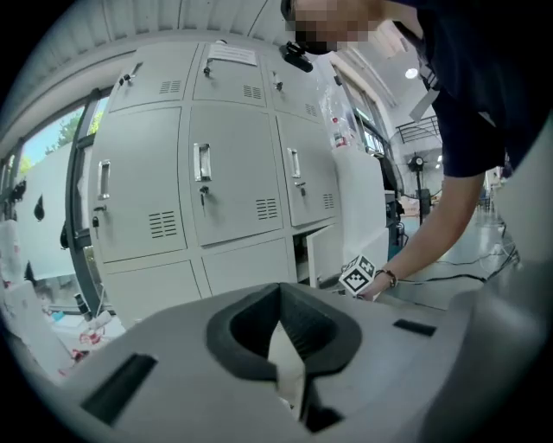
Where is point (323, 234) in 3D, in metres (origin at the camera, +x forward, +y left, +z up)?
(0.505, -0.187, -0.052)

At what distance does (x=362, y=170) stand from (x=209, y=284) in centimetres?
79.3

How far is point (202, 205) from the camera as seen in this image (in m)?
0.304

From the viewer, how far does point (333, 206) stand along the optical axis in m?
0.535

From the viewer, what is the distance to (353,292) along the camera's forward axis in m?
0.286

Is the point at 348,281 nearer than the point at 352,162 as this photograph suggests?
Yes

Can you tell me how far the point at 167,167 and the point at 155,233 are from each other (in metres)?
0.167

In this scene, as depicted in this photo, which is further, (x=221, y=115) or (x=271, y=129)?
(x=271, y=129)

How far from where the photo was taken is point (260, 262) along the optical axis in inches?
15.04

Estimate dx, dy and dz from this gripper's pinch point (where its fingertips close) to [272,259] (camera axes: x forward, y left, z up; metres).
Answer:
(0.291, 0.022, -0.066)

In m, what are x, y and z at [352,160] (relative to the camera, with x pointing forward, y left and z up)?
(0.521, -0.346, 0.280)

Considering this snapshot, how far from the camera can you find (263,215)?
383mm

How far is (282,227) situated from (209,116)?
414 mm

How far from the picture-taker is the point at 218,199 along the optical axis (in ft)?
1.055

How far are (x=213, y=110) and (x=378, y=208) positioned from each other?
0.918 meters

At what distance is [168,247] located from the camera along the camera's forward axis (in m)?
0.265

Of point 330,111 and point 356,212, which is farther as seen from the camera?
point 330,111

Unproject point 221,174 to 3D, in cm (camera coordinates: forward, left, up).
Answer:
(32.5, 14.9, 12.6)

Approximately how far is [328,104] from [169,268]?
1.175m

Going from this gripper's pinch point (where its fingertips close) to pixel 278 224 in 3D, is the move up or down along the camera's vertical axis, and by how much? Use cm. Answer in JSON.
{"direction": "up", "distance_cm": 4.3}

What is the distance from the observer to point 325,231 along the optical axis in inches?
20.13

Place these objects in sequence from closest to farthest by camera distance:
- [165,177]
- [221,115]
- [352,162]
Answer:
[165,177] → [221,115] → [352,162]

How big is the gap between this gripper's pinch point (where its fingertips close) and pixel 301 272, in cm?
38.7

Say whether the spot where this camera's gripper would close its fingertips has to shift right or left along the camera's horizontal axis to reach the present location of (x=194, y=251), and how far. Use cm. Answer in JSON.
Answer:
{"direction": "left", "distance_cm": 21.7}

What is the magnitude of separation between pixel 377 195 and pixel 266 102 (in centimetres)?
75.4

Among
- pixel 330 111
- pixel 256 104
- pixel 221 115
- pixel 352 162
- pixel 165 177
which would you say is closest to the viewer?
pixel 165 177

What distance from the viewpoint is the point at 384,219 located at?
73.8cm
